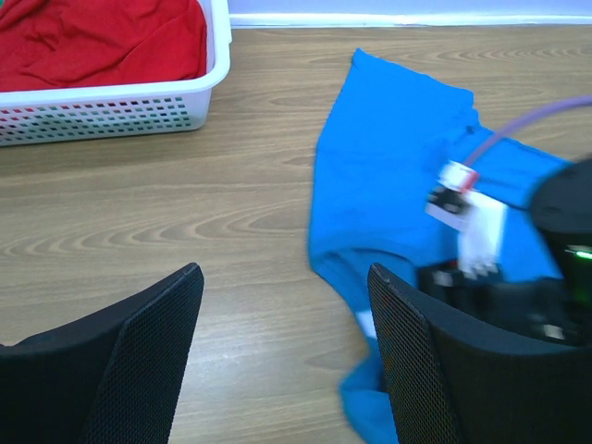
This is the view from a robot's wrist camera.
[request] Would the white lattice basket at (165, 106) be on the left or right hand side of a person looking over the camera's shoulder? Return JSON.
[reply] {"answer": "left"}
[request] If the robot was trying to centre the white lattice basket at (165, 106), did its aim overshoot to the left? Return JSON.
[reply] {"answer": "no"}
